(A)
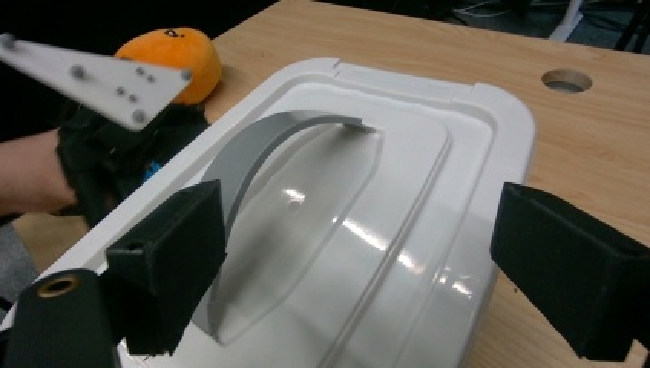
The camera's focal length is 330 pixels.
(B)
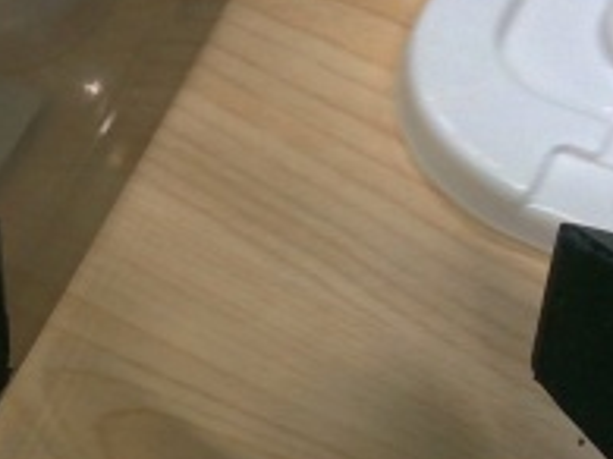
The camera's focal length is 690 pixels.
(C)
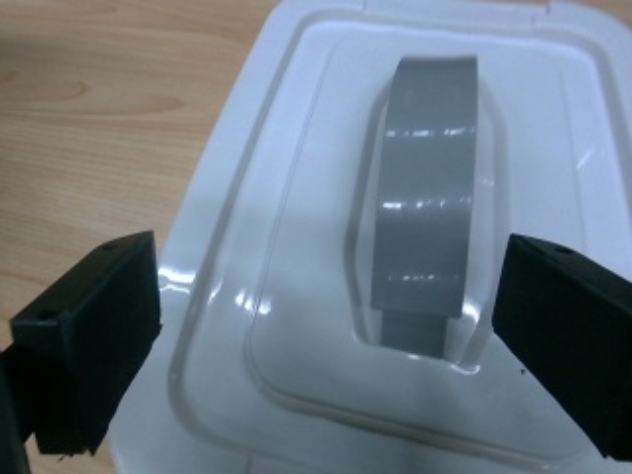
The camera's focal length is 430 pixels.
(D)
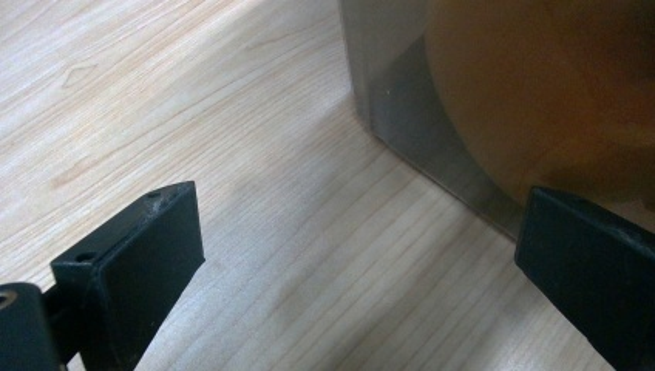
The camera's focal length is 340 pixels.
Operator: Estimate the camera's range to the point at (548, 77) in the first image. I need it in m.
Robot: I'd estimate 0.40 m.
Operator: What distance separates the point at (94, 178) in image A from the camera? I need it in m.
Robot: That's 0.21 m.
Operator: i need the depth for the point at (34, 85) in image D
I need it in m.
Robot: Approximately 0.19 m.
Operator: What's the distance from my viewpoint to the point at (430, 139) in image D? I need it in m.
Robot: Depth: 0.12 m.
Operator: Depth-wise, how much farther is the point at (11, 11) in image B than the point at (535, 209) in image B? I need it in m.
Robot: 0.05 m more distance.
